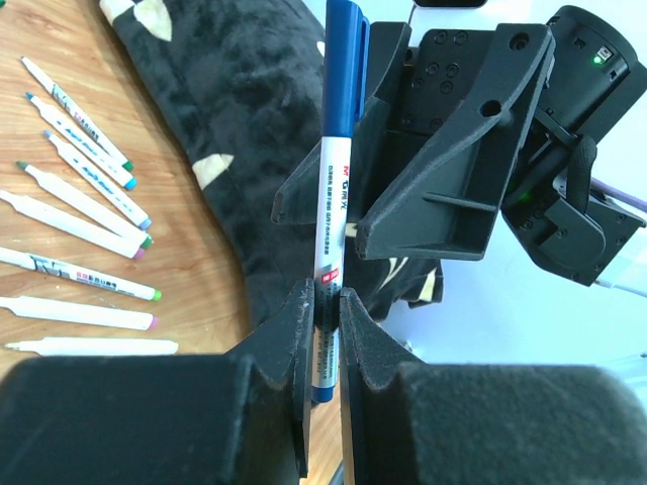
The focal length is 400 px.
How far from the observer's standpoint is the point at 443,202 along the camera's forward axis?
15.9 cm

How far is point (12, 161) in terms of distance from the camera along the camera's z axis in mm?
296

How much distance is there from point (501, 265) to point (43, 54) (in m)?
0.679

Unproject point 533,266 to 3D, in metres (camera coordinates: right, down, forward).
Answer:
(0.338, 0.033, 0.653)

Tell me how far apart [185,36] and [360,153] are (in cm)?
37.7

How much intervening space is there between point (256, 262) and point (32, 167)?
20.4cm

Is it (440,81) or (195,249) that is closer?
(440,81)

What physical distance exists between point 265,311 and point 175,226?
5.14 inches

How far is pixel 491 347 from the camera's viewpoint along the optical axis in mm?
699

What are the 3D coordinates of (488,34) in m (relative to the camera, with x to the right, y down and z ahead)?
(0.072, -0.095, 0.176)

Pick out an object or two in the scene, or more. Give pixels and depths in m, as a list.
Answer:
- pen (331,202): 0.133 m

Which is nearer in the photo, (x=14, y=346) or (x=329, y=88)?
(x=329, y=88)

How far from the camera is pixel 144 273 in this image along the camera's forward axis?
33.9 cm

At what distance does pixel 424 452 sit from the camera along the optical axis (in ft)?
0.107

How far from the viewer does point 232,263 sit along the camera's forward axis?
0.446 m

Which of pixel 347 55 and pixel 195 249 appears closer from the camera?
pixel 347 55

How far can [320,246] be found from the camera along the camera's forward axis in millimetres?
137

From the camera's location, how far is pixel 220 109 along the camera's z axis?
436 millimetres
